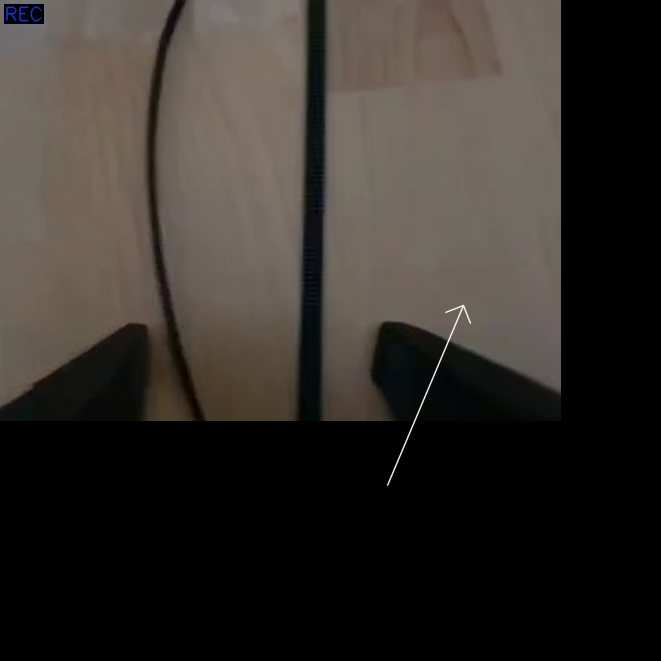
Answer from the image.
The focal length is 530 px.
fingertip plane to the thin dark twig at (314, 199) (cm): 0.7
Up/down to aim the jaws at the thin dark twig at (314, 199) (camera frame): up
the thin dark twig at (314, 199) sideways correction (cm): 0.8 to the right
